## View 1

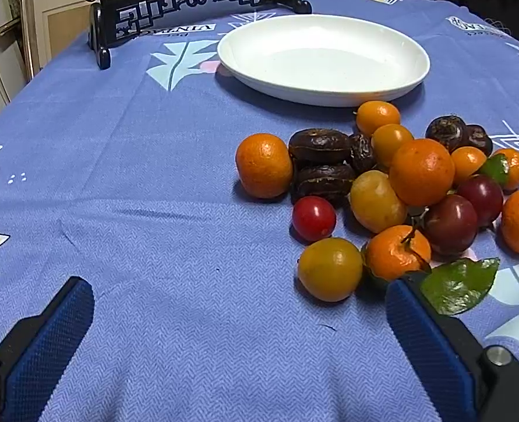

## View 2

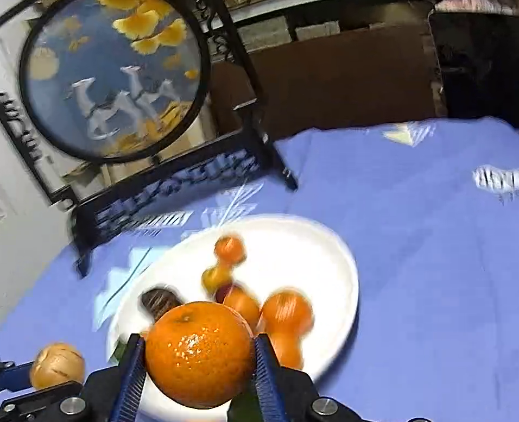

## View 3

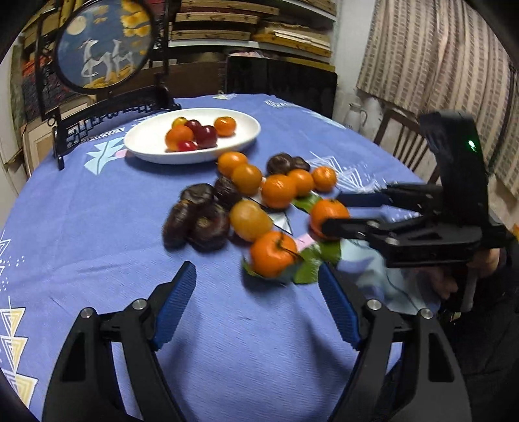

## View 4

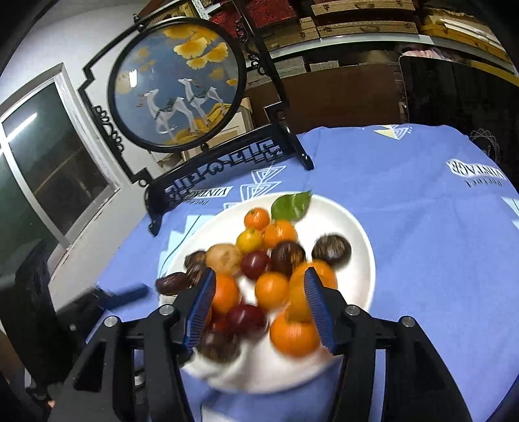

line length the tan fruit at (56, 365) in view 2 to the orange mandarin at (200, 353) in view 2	5 inches
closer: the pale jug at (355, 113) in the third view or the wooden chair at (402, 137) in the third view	the wooden chair
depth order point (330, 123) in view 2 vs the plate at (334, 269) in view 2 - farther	point (330, 123) in view 2
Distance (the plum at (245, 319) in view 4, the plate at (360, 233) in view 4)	6 inches
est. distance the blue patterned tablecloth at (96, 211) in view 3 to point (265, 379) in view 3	10 inches
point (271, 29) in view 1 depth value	18 inches
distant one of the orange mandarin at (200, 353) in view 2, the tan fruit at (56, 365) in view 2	the tan fruit
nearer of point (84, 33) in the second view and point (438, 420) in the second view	point (438, 420) in the second view
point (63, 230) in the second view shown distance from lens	54 inches
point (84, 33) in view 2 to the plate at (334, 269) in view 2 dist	19 inches
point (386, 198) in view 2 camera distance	17 inches
